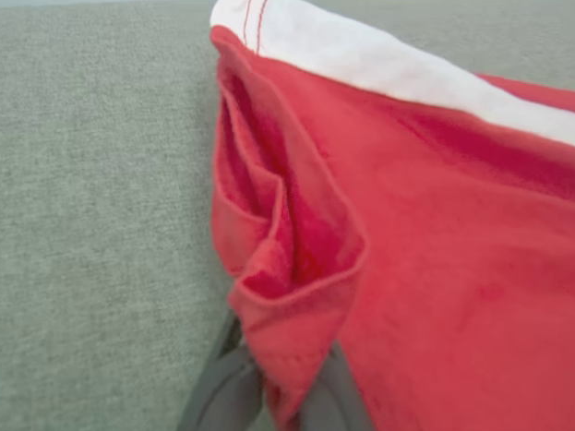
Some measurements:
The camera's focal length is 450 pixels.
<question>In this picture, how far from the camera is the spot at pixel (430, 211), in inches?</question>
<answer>Estimated at 6.2 in.</answer>
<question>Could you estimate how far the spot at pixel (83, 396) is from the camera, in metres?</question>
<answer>The spot at pixel (83, 396) sits about 0.099 m away.</answer>
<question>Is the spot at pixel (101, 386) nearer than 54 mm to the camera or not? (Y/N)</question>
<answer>N.</answer>
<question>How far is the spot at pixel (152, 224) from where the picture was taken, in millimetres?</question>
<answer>Maybe 137 mm.</answer>
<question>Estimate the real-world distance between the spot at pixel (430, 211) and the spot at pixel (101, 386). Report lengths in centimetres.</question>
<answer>It's about 11.6 cm.</answer>
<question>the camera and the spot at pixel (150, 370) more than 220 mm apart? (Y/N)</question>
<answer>N.</answer>
